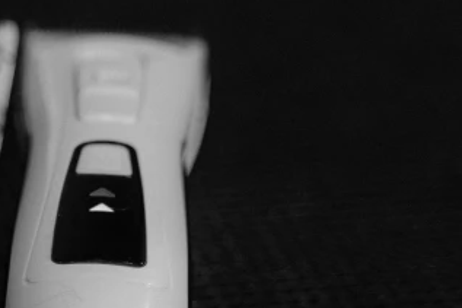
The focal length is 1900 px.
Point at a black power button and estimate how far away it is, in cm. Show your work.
Location: (101, 209)
Edge pixels: (96, 263), (107, 142)
Size in pixels = sqrt((107 - 96)**2 + (263 - 142)**2) = 121 px
Physical size ~ 3.4 cm
Depth = focal length * physical size / size in pixels = 1900 * 3.4 / 121 = 53.4 cm
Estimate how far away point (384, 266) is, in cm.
59.2
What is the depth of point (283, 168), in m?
0.63
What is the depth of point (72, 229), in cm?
53.0
